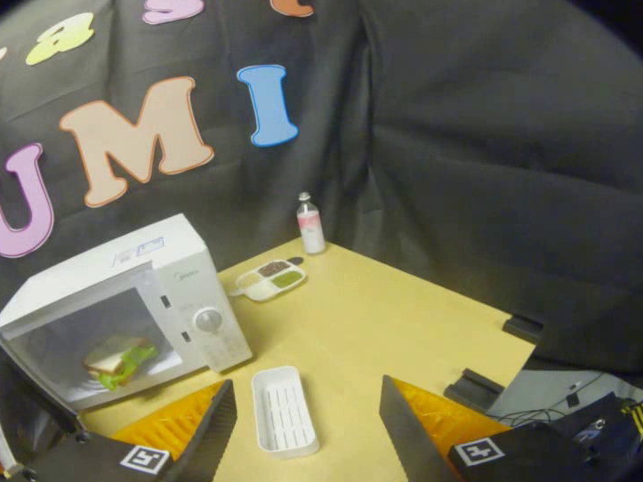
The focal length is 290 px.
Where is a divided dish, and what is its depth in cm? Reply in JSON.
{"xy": [268, 280], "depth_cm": 71.3}
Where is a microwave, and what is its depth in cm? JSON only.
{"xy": [124, 312], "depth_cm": 59.9}
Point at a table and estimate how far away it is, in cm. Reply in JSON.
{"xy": [391, 312], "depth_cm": 53.3}
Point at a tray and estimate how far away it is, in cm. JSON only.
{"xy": [284, 398], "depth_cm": 38.1}
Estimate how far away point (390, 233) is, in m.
1.113
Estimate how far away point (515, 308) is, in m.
0.839
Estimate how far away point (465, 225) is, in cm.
85.6
